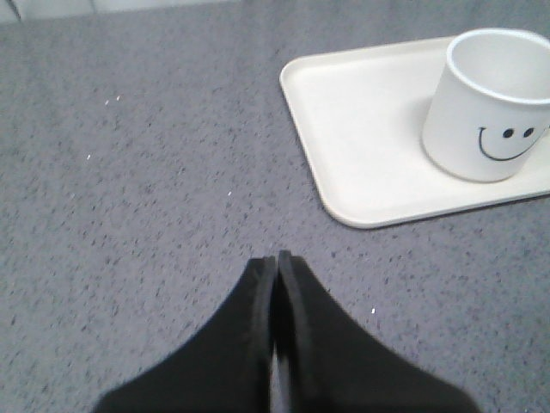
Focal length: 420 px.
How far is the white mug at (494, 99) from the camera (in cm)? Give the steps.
Physical size ~ 12.2 cm
Edges: (470, 179), (515, 30)
Size in the image = sqrt((515 - 470)**2 + (179 - 30)**2) = 156 px
Distance = focal length * physical size / size in the image = 420 * 12.2 / 156 = 32.8 cm
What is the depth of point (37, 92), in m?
0.44
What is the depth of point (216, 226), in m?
0.33
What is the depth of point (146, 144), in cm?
38.8
